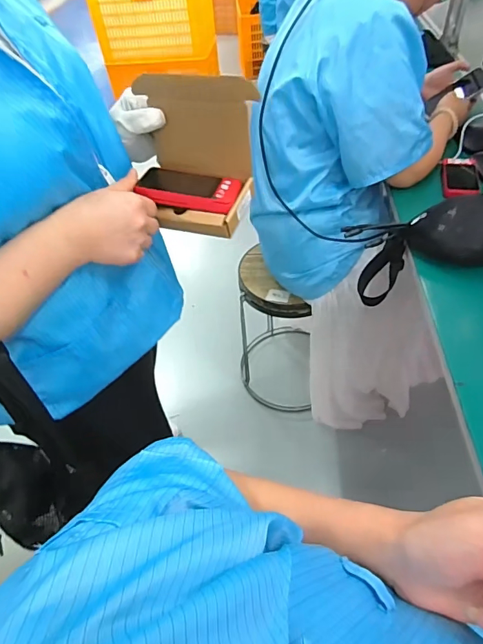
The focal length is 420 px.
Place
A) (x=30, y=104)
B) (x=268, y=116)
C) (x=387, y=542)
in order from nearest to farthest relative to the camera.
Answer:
1. (x=387, y=542)
2. (x=30, y=104)
3. (x=268, y=116)

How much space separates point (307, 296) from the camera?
3.568ft

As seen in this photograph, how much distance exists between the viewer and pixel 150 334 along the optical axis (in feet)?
1.951

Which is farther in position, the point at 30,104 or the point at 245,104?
the point at 245,104

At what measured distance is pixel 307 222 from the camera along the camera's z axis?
92.5cm

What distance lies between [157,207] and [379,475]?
1.038m

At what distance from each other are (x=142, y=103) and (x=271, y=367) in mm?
1082

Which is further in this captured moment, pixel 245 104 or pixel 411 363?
pixel 411 363

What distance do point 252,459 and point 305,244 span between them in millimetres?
736

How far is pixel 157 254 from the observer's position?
589 millimetres

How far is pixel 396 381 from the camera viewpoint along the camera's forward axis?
4.272ft

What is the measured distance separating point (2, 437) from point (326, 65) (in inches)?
31.23

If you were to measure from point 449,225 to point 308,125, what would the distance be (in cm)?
33.2

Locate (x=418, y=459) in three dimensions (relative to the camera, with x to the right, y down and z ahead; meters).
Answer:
(0.504, 0.393, 1.175)

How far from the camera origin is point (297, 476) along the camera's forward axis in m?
1.289

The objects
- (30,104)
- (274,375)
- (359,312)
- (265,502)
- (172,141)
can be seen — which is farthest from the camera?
(274,375)

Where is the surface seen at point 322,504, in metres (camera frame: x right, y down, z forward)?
(0.059, 0.133, 0.297)

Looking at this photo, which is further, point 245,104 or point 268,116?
point 268,116

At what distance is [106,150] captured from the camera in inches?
19.83

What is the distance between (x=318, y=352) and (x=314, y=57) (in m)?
0.670

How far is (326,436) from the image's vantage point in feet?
4.390

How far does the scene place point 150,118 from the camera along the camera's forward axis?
51.1 centimetres

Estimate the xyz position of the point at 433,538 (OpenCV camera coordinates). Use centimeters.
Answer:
(10.7, 12.1, 22.7)
